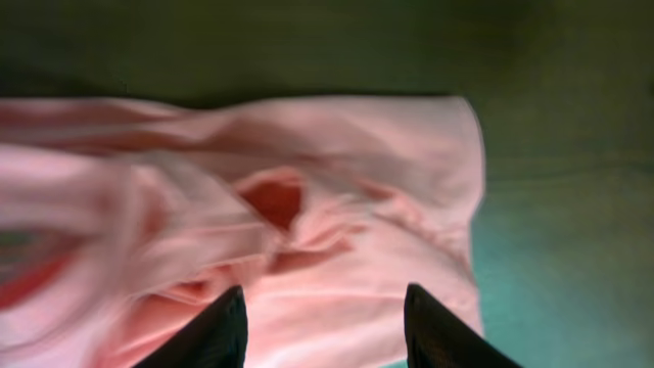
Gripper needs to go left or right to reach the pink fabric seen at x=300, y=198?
left
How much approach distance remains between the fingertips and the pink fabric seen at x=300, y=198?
about 9.2 centimetres
